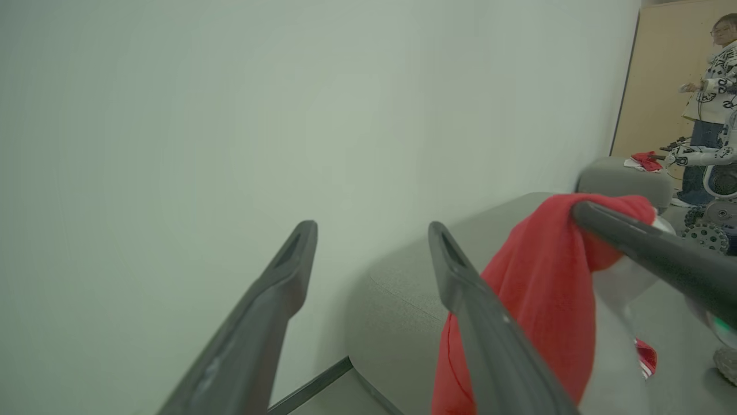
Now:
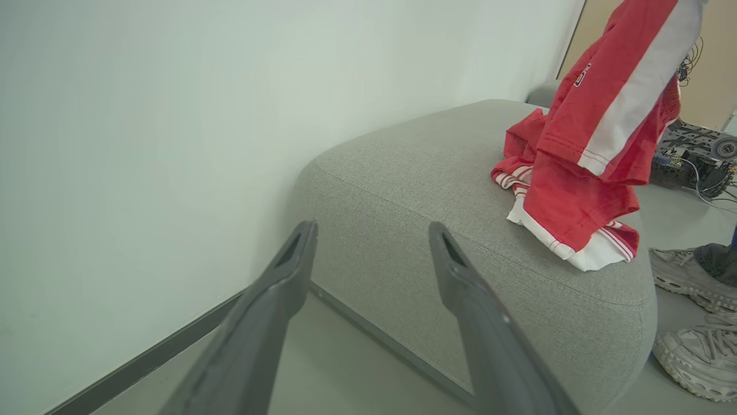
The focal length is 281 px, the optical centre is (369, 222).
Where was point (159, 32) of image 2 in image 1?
[269, 202]
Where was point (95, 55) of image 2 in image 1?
[231, 222]
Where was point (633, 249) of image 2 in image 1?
[652, 367]
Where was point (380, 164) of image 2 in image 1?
[421, 279]
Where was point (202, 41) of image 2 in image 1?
[294, 202]
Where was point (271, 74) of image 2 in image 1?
[337, 213]
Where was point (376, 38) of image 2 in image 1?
[416, 172]
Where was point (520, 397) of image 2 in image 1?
on the gripper
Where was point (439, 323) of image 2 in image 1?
out of view
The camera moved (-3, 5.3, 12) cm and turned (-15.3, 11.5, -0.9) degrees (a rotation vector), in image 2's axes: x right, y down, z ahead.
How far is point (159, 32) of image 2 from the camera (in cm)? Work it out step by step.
Same point in image 1: (269, 202)
Lens distortion: too large to triangulate
Depth ≈ 29.6 cm
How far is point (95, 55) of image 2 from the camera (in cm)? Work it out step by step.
Same point in image 1: (231, 222)
Lens distortion: too large to triangulate
Depth ≈ 26.4 cm
